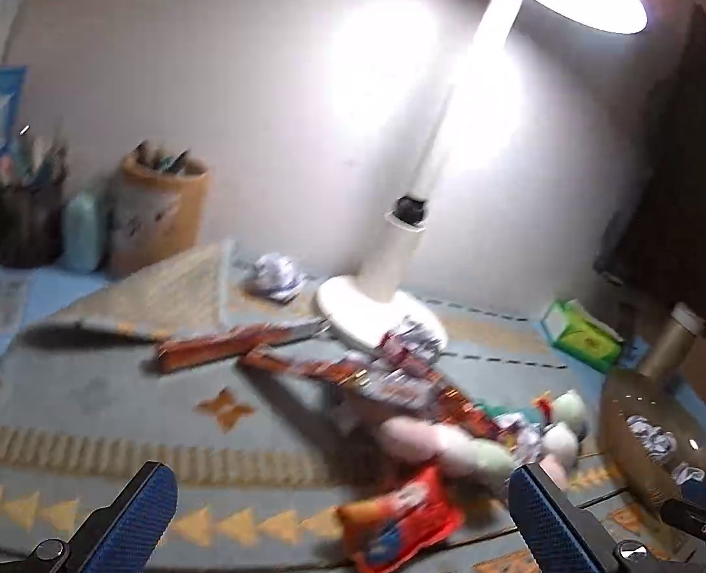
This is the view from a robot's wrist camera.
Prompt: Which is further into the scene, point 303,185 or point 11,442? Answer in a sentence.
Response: Out of point 303,185 and point 11,442, the one further from the camera is point 303,185.

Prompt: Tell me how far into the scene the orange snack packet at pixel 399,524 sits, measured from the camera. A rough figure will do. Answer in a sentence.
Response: The orange snack packet at pixel 399,524 lies at roughly 20 cm from the camera.

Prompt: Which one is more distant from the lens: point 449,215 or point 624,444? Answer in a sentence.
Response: Comparing point 449,215 with point 624,444, the object at greater depth is point 449,215.

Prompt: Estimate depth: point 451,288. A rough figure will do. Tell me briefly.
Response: The photo places point 451,288 at a depth of 59 cm.

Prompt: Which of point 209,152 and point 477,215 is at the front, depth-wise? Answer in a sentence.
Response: Point 209,152 and point 477,215 differ in depth, and the closer of them is point 209,152.

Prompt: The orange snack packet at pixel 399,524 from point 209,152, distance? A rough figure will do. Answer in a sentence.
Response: The segment joining the orange snack packet at pixel 399,524 and point 209,152 has a length of 39 cm.

